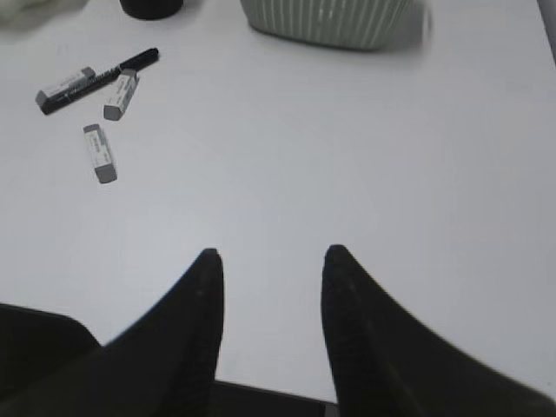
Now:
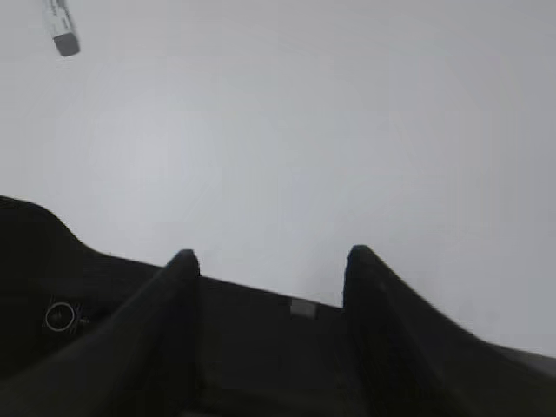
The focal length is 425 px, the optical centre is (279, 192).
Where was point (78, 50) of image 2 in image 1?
[115, 178]
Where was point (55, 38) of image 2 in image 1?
[96, 169]
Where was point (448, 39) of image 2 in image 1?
[442, 143]
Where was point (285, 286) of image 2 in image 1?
[312, 388]
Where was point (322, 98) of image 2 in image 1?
[333, 201]
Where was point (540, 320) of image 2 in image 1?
out of view
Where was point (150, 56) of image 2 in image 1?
[178, 177]
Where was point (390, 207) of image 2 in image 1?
[410, 299]
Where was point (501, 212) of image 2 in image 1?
[524, 298]
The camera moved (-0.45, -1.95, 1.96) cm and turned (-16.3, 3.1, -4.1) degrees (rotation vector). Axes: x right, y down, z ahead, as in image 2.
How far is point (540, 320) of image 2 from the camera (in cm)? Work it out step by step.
In image 1: out of view, so can't triangulate
Depth by eye ≈ 32.2 cm
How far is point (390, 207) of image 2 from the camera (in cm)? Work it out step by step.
In image 1: (410, 299)
Lens distortion: small
Without the rotation = (410, 299) rotated by (16.3, -3.1, 4.1) degrees = (378, 183)
Shift in y = 183 − 207 = -24 px
Pixels from centre = 183 − 192 = -9 px
Depth = (focal length × move down − pixels from centre × move ahead) / shift = (425 × (-1.95) − (-9) × 1.96) / (-24) = (-828.75 − (-17.64)) / (-24) = -811.11 / (-24) = 33.8 cm
